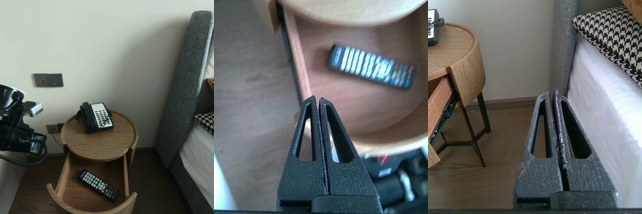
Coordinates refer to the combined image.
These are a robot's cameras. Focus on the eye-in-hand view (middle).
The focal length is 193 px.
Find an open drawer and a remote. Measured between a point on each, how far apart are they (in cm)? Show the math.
Open drawer: pixel (423, 131), depth ≈ 33.6 cm
Remote: pixel (371, 66), depth ≈ 39.3 cm
Offset in the image plane ≈ 14.5 cm
Depth offset = 39.3 - 33.6 = 5.7 cm
Distance = √(offset in the image plane² + depth offset²) = √(14.5² + 5.7²) = 15.6 cm
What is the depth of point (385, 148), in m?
0.32
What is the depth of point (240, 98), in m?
0.90
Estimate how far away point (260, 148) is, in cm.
93.3
